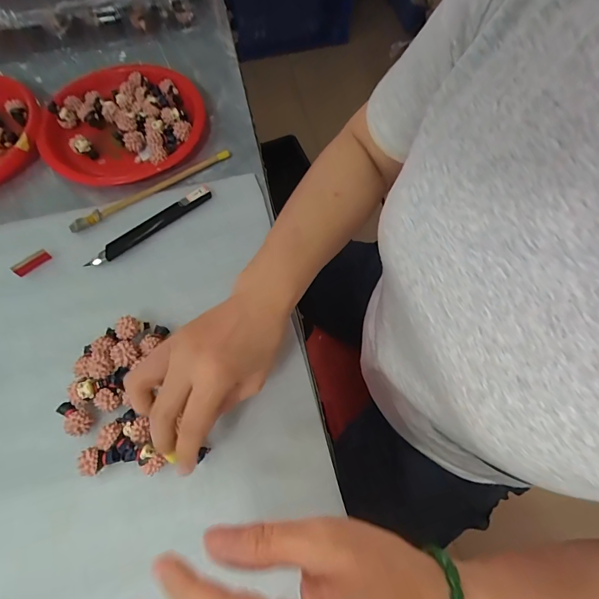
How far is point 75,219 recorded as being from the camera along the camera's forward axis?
39.0 cm

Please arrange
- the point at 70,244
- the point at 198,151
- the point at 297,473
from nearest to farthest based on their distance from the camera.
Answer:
the point at 297,473, the point at 70,244, the point at 198,151

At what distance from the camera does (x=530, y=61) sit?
186mm

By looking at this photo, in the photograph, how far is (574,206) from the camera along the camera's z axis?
0.169 m

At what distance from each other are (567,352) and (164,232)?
0.345 meters

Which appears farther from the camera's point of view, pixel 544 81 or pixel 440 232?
pixel 440 232

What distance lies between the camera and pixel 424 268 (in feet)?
0.830

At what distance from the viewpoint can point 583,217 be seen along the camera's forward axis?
0.166 meters

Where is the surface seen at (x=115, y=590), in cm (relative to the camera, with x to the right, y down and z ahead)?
(-13.0, 20.6, 26.4)

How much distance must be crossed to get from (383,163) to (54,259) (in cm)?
32.7

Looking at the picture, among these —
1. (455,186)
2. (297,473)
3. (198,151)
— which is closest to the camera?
(455,186)

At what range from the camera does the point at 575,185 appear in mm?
166

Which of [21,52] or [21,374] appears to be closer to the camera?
[21,374]

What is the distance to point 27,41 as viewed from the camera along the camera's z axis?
0.499 m

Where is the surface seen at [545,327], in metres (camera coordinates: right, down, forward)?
(0.124, 0.014, 0.189)

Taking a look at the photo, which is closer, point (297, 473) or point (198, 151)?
point (297, 473)

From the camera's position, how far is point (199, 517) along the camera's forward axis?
0.920 ft

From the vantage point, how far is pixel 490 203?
20.5cm

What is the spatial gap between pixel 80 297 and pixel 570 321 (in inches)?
14.91

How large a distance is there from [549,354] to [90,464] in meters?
0.313

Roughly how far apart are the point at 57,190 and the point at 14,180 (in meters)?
0.054

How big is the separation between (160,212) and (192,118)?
14.5cm

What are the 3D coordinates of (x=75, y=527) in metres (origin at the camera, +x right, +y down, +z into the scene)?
(-0.166, 0.170, 0.278)
